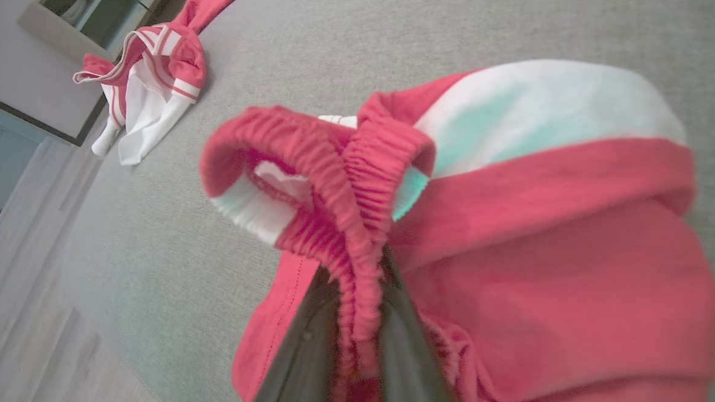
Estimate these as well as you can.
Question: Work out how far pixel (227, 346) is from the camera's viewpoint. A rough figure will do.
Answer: 7 in, roughly.

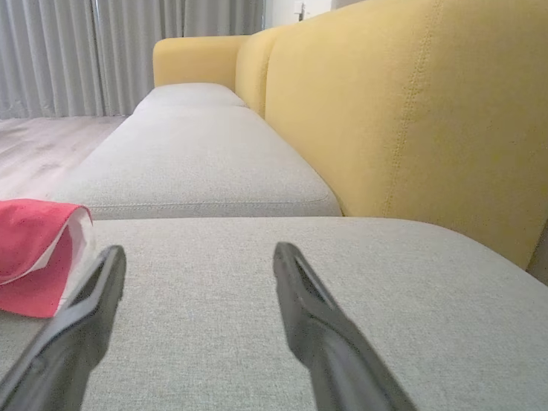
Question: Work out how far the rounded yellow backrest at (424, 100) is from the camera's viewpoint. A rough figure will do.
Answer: 23 in, roughly.

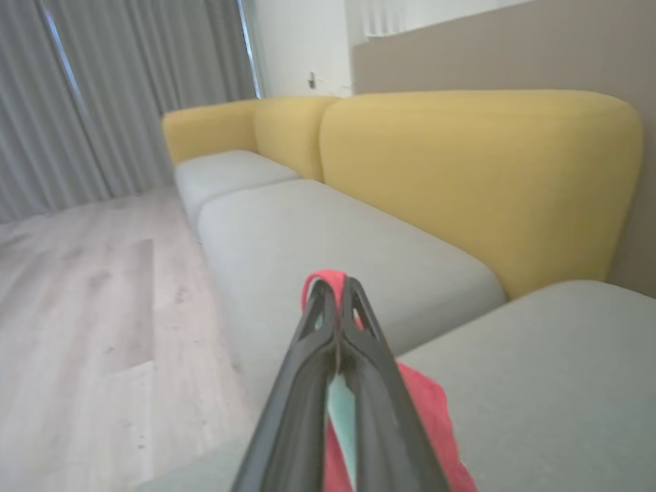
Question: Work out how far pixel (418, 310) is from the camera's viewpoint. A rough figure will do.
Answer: 25 in, roughly.

